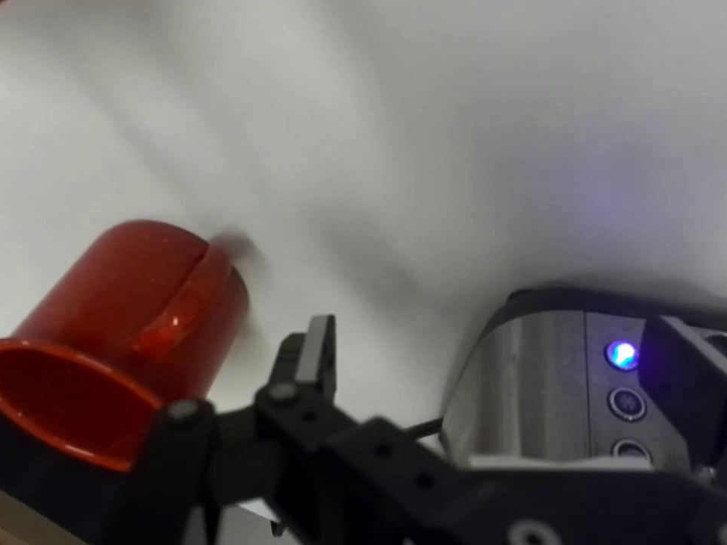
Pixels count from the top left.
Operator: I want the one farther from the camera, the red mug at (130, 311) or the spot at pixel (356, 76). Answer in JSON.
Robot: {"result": "red mug at (130, 311)"}
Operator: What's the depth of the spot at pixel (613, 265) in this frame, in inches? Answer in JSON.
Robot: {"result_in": 8.2}
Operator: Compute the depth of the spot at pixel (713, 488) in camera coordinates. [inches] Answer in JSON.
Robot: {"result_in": 3.1}
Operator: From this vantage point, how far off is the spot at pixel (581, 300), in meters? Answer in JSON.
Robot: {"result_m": 0.195}
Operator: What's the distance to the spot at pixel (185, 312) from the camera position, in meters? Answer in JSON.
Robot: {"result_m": 0.215}
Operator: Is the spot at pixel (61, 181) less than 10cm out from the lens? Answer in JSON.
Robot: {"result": false}
